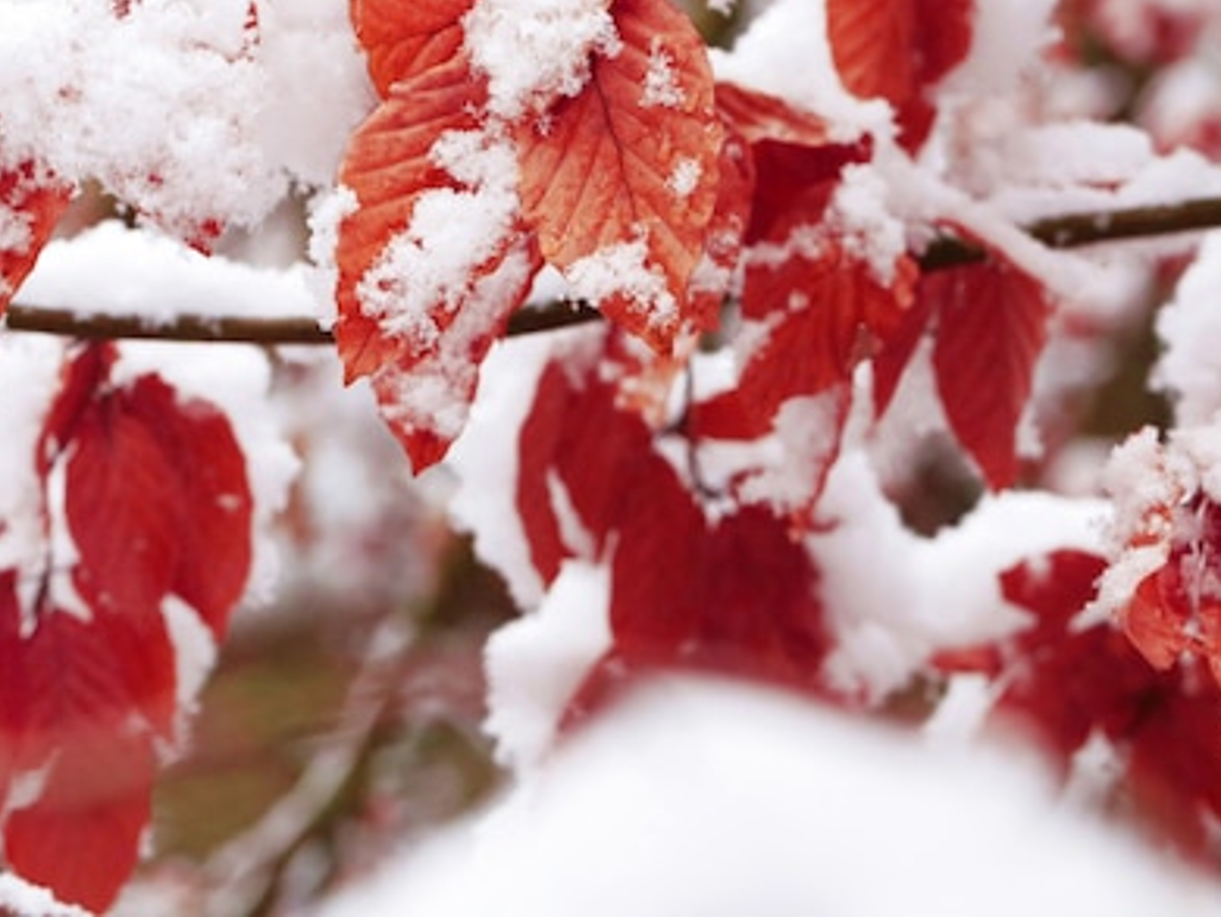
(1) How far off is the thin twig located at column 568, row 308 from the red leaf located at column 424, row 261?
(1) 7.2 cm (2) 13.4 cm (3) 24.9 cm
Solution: (2) 13.4 cm
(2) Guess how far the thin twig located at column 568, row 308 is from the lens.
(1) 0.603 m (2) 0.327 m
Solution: (1) 0.603 m
